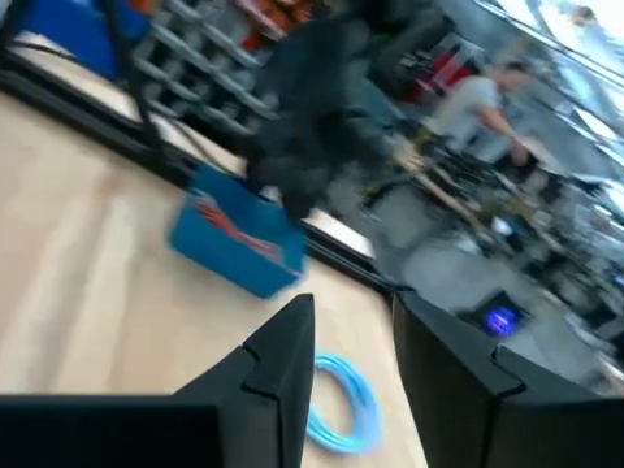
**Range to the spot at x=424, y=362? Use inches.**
3.2 inches

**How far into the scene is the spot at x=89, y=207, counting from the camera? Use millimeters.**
482 millimeters

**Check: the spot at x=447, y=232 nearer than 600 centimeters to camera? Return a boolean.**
True

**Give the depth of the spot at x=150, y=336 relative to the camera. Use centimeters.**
42.4 centimeters

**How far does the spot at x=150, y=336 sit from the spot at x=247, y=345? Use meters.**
0.392 meters

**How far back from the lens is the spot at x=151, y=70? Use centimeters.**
204.3 centimeters

